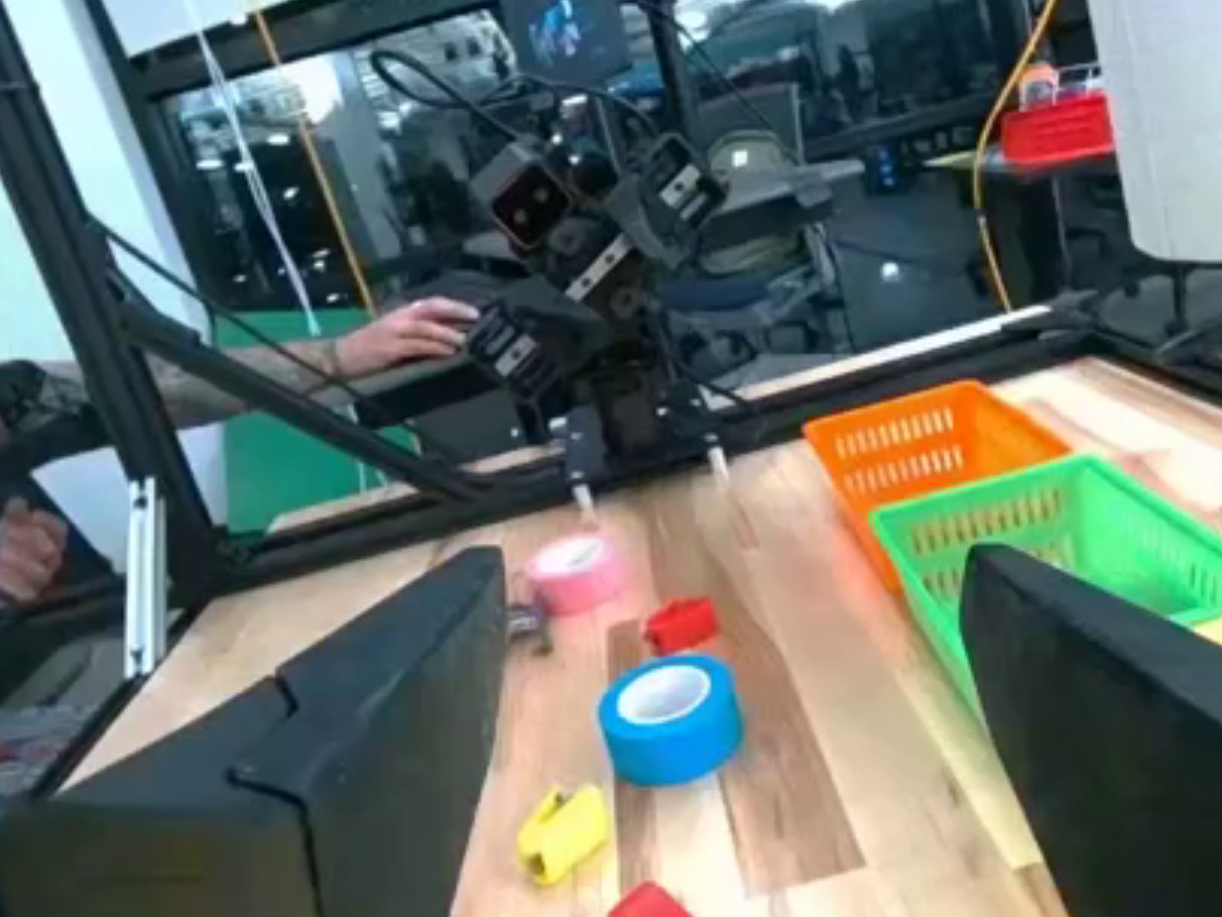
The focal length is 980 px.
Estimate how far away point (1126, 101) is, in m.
0.327
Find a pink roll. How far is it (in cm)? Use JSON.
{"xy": [573, 570], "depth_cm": 58.1}
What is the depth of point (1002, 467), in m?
0.573
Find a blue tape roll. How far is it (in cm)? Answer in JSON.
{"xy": [669, 706], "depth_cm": 44.4}
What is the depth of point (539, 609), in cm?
57.9
